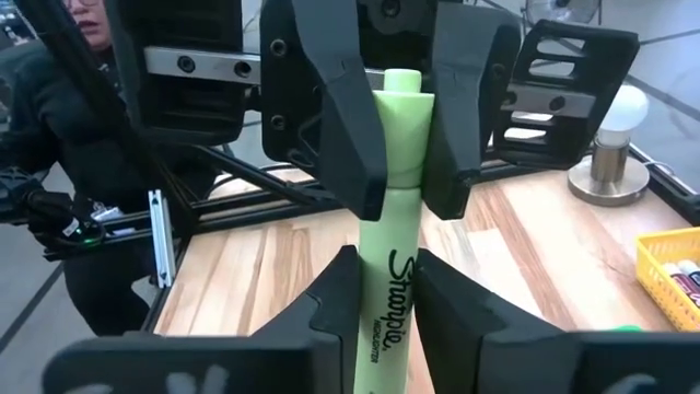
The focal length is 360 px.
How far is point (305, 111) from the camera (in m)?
0.125
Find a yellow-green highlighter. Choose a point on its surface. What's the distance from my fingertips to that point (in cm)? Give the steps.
Where the fingertips would meet: at (386, 259), depth: about 10.9 cm
Yellow-green highlighter: at (391, 241), depth: about 8.9 cm
Ahead = object depth - fingertip depth = 8.9 - 10.9 = -2.0 cm
Right of the fingertips: about -0.1 cm
Down from the fingertips: about -0.8 cm
Total distance = sqrt(ahead^2 + right^2 + down^2) = sqrt((-2.0)^2 + (-0.1)^2 + (-0.8)^2) = 2.2 cm
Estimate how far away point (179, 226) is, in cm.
60.3
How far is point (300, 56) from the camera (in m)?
0.116
